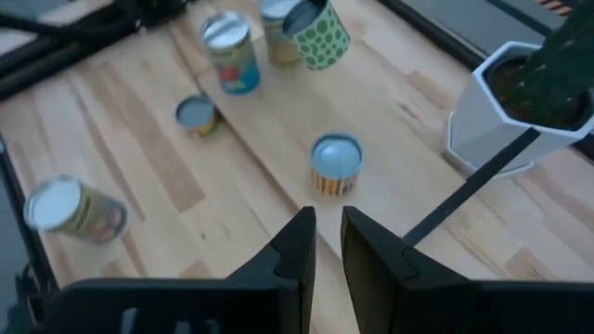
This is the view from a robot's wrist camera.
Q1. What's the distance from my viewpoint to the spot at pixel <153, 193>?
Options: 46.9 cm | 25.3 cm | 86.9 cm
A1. 46.9 cm

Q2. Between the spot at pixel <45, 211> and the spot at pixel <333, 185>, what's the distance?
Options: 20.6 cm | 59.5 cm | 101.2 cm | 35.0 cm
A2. 35.0 cm

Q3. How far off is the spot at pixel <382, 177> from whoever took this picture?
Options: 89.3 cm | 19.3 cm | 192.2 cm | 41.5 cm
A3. 41.5 cm

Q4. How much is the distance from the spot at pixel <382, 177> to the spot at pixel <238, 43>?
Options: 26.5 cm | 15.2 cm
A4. 26.5 cm

